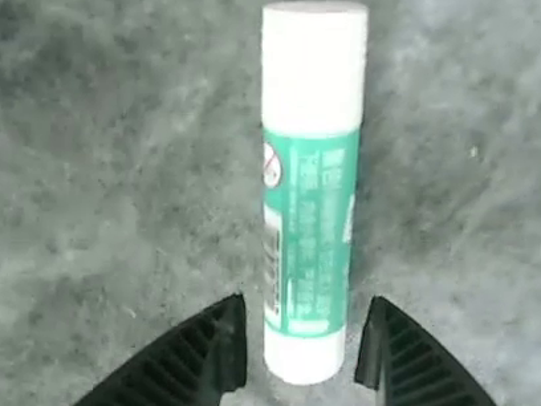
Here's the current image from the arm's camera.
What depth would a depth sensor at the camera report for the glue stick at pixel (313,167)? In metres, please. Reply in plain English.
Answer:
The glue stick at pixel (313,167) sits about 0.119 m away.
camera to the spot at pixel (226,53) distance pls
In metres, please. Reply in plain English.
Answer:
Roughly 0.128 m from the viewpoint.
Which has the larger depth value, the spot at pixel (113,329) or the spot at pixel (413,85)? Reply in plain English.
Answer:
The spot at pixel (113,329) is further away.
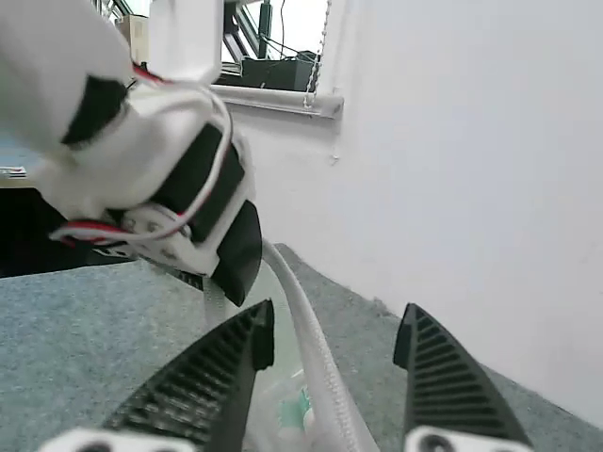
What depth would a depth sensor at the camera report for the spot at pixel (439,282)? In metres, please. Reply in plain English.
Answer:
The spot at pixel (439,282) sits about 0.503 m away.
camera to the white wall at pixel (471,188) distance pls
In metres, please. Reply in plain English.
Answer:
Roughly 0.471 m from the viewpoint.
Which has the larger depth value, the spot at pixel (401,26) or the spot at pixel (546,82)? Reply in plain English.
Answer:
The spot at pixel (401,26) is further away.
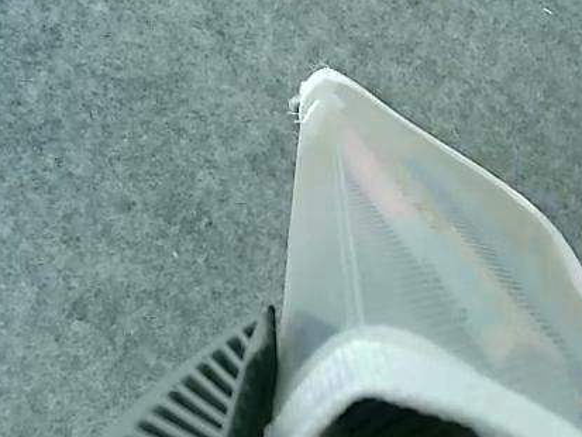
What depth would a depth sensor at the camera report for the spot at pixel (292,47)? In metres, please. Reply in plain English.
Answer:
The spot at pixel (292,47) sits about 0.282 m away.
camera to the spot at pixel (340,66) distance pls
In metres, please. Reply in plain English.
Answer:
Roughly 0.282 m from the viewpoint.
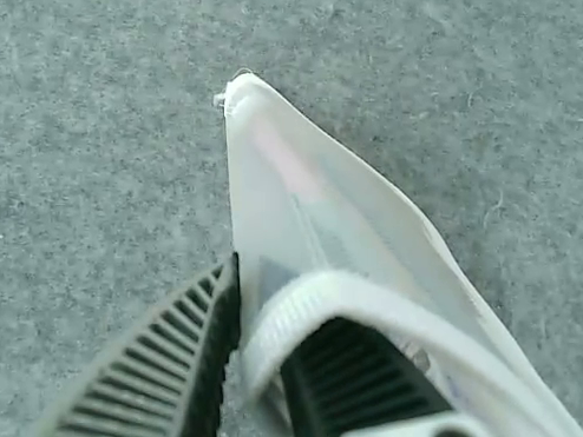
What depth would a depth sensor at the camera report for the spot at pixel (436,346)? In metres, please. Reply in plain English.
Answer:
The spot at pixel (436,346) sits about 0.107 m away.
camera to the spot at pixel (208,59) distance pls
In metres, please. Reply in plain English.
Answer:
Roughly 0.300 m from the viewpoint.
